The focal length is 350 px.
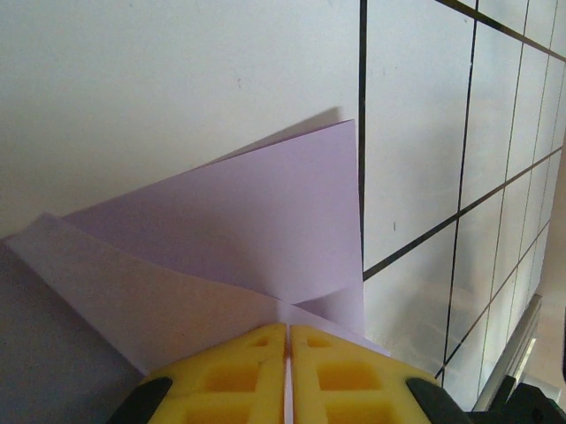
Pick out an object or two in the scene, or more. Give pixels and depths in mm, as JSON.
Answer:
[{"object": "paper plane", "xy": [248, 221], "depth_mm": 83}]

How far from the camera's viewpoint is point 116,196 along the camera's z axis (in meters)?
0.060

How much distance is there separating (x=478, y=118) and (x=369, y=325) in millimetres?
134

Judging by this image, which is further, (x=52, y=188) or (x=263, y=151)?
(x=263, y=151)

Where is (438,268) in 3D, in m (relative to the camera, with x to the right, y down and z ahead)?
(0.083, 0.029, 0.184)

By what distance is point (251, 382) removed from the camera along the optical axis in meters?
0.073

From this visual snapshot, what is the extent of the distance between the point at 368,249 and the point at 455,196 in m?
0.089

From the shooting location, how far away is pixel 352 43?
3.97 inches

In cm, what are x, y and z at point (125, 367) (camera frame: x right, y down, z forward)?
(-3.0, 3.0, 6.7)

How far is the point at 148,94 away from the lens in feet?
0.202

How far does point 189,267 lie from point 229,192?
0.060ft

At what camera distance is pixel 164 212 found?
67 mm

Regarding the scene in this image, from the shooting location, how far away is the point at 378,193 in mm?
125

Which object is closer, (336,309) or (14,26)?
(14,26)

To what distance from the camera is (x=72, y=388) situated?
60 mm

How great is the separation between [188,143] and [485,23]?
185 millimetres

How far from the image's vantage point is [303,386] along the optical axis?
6.2 cm

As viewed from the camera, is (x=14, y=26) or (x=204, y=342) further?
(x=204, y=342)
